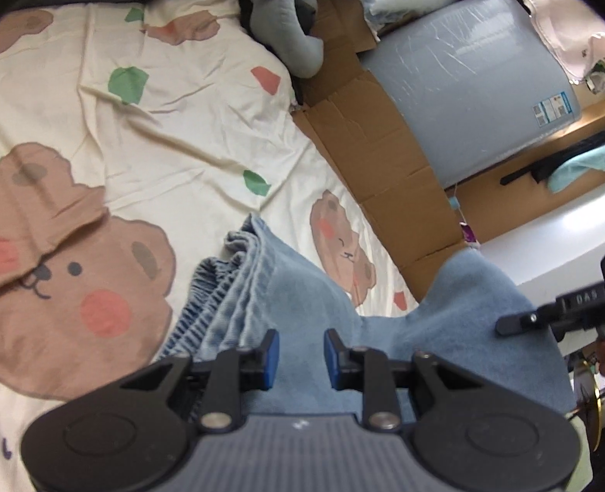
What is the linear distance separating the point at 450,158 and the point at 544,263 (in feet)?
1.611

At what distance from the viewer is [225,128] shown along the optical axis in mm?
350

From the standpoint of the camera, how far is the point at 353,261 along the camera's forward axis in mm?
500

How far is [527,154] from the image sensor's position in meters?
0.723

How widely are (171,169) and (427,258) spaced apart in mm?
666

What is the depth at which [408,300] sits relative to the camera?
2.272 feet

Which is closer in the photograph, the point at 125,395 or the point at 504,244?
the point at 125,395

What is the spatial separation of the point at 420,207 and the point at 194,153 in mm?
595

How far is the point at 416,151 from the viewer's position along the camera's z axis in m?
0.680

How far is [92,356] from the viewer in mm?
142

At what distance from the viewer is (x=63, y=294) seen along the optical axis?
0.141 meters

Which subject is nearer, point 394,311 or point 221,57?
point 221,57

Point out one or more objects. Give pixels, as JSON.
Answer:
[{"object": "gathered elastic waistband", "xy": [211, 301]}]

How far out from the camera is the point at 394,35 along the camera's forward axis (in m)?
0.620

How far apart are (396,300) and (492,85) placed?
2.147 ft

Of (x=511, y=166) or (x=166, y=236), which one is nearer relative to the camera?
(x=166, y=236)

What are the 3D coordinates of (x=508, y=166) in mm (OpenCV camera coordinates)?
(727, -298, 792)

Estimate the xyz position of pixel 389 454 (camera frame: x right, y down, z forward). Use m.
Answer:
(0.018, 0.043, 0.046)
